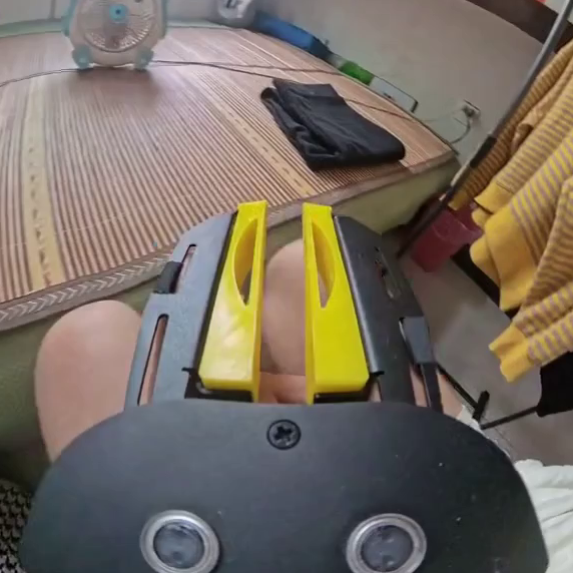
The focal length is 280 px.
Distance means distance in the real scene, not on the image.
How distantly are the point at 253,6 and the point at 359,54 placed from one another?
914 millimetres

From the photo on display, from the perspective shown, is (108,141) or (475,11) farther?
(475,11)

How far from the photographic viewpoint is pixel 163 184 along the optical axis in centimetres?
47.6

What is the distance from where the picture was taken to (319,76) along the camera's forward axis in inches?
46.49

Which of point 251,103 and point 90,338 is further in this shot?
point 251,103

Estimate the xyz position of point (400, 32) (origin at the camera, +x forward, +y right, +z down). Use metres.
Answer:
(1.177, 0.730, -1.527)

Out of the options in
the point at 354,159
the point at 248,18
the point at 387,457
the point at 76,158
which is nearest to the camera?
the point at 387,457

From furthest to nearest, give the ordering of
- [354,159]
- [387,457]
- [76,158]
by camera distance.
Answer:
[354,159] > [76,158] > [387,457]

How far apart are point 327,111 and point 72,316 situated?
0.87 m

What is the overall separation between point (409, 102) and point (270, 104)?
120.5 cm

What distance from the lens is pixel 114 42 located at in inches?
23.01

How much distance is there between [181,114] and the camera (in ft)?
2.02

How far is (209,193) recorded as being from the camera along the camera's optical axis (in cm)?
50.3

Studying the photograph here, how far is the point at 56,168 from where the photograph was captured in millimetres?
396

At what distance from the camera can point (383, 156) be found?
0.76 metres

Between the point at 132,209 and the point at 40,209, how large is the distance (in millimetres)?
165

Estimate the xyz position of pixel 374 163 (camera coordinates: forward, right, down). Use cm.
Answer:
(76.5, 26.7, -35.9)

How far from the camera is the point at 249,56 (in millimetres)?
1075

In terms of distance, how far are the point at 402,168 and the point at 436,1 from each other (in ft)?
4.34

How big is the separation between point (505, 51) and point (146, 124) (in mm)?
1798

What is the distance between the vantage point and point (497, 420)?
0.97 meters

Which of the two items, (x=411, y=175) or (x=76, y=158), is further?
(x=411, y=175)

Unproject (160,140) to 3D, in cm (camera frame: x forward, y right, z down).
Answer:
(53.6, -28.8, -31.3)
